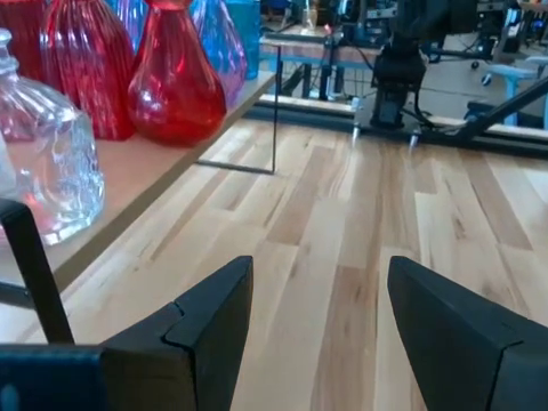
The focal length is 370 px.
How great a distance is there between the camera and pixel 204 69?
0.248 meters

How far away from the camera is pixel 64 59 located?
24.5 cm

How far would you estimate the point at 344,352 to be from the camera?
0.289 metres

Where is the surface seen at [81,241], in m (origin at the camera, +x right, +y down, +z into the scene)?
(-0.085, 0.016, 0.167)

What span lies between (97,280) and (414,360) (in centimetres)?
32.9

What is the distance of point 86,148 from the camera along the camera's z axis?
16.7 cm

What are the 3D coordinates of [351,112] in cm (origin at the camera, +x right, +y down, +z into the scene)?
(16.1, -19.4, 76.7)

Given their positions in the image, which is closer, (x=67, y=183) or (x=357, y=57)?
(x=67, y=183)

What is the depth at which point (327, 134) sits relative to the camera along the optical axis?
2.312 feet

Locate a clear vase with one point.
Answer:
[3, 144]

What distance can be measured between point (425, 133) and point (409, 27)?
0.865 ft

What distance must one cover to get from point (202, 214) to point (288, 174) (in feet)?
0.523

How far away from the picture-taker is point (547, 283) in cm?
36.2

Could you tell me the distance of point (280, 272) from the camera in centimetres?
36.8

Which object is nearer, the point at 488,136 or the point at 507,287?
the point at 507,287

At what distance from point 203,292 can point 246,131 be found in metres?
0.631

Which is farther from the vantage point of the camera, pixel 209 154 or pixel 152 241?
pixel 209 154

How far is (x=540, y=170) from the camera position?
601 millimetres
